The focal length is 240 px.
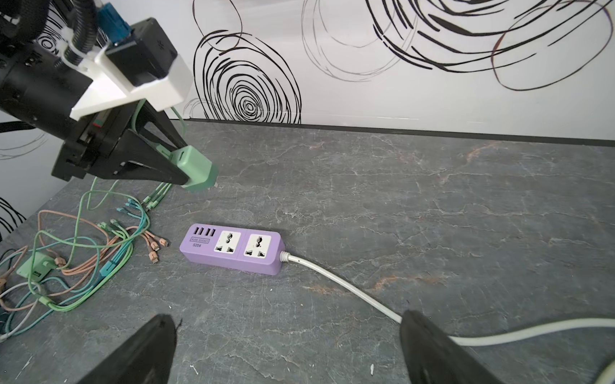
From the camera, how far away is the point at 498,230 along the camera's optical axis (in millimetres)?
346

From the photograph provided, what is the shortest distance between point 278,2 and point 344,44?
5.71 inches

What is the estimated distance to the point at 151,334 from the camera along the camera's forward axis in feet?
0.248

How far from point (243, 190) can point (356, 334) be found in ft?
0.974

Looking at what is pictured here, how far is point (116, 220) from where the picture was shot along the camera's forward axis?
459mm

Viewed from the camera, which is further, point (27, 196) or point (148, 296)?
point (27, 196)

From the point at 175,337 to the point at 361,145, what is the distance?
17.88 inches

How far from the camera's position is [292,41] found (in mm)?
487

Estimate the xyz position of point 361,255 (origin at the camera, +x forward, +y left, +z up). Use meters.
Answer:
(0.349, -0.073, -0.082)

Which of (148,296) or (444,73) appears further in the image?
(444,73)

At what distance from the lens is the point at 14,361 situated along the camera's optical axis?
0.312 metres

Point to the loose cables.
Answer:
[77,230]

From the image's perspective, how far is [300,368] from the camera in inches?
10.81

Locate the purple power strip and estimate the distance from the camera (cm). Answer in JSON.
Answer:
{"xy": [233, 250], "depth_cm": 34.5}

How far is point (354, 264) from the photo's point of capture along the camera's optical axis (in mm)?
342

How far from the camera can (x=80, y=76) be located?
6.98 inches

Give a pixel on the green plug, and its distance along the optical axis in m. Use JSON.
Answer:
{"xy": [198, 172], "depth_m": 0.249}

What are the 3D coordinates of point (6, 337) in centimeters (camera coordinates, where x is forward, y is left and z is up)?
(32.8, 45.4, -20.6)

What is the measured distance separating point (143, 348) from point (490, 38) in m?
0.530

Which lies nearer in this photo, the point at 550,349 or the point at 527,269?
the point at 550,349

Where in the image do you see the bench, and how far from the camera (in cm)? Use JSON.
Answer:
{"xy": [435, 214], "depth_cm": 37.3}
